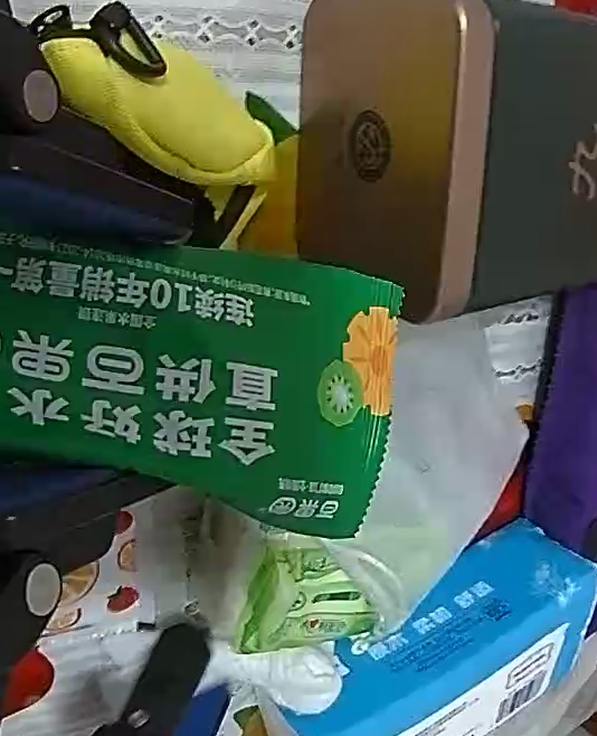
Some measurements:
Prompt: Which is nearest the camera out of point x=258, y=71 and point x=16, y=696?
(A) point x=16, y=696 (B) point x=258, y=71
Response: (B) point x=258, y=71

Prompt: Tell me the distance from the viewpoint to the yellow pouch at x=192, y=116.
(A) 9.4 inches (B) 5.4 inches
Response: (B) 5.4 inches

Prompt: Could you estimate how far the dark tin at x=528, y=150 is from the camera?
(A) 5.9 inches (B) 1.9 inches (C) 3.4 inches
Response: (A) 5.9 inches

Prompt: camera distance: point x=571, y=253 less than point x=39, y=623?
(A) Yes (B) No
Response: (B) No

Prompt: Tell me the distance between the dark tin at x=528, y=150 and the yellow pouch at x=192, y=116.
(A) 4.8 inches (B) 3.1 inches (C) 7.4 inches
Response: (B) 3.1 inches

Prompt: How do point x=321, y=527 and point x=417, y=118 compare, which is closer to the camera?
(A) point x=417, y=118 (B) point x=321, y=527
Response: (B) point x=321, y=527

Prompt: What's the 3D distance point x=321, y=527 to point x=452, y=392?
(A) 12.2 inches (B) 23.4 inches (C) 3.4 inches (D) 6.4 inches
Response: (D) 6.4 inches

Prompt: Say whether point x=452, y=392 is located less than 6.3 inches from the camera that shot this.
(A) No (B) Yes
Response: (A) No

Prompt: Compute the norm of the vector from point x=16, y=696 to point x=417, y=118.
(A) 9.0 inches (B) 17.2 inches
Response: (A) 9.0 inches

